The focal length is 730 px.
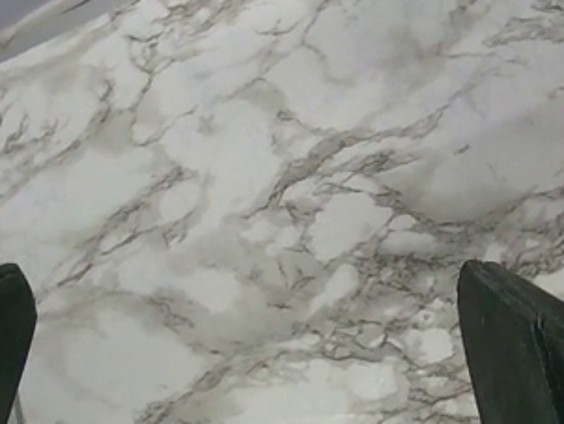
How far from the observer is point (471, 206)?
47.4cm

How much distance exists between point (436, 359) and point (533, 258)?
8.6 centimetres

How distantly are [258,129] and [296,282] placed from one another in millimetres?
118

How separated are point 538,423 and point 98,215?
482 mm

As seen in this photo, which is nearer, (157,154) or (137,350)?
(137,350)

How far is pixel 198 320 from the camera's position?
0.507 m

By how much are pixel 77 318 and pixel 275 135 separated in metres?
0.196

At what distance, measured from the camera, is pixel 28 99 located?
1.992 feet

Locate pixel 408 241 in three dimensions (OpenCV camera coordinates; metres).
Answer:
(0.082, 0.019, 0.479)

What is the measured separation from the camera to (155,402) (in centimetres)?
49.9

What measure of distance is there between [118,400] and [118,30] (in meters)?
0.295

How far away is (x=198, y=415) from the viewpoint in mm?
488

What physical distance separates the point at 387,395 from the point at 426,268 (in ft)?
0.273

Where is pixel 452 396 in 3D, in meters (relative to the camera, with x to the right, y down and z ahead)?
(0.103, 0.111, 0.445)

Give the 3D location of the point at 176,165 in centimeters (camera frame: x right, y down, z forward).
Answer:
(-7.9, -3.5, 54.7)

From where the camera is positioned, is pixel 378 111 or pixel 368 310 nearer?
pixel 368 310

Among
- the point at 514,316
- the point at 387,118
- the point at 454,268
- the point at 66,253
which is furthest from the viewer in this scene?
the point at 66,253

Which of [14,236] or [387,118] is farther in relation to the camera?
[14,236]

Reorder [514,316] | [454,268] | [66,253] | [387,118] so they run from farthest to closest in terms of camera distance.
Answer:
1. [66,253]
2. [387,118]
3. [454,268]
4. [514,316]

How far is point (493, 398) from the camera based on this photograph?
13.0 centimetres

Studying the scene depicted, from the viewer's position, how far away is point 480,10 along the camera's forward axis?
50.9cm

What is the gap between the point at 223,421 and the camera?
482 millimetres

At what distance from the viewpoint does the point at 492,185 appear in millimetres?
473
